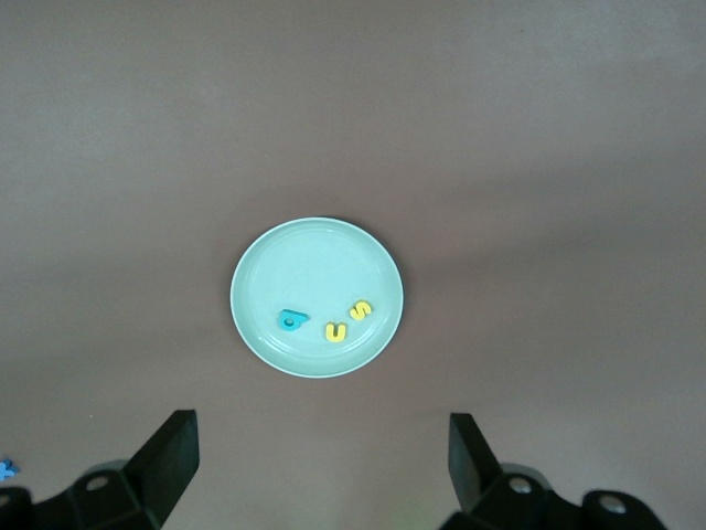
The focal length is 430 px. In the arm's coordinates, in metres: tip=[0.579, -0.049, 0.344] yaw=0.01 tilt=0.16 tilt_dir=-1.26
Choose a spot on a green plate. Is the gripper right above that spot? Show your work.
Green plate: pixel (320, 260)
Where the gripper would land: (329, 240)
Error right in the picture ~ -0.010 m
Error up in the picture ~ -0.024 m
Picture right, in the arm's axes = (cos(yaw), sin(yaw)) = (cos(0.01), sin(0.01)) = (1.000, 0.010)
Picture up, in the arm's axes = (-sin(yaw), cos(yaw)) = (-0.010, 1.000)
Move = error right * picture right + error up * picture up = -0.010 * (1.000, 0.010) + (-0.024) * (-0.010, 1.000) = (-0.010, -0.024) m
Goal = tip + move = (0.579, -0.049) + (-0.010, -0.024) = (0.569, -0.073) m
Distance to move = sqrt((-0.010)**2 + (-0.024)**2) = 0.026 m
Lined up (within 0.02 m)? 0.026 >= 0.02, so no
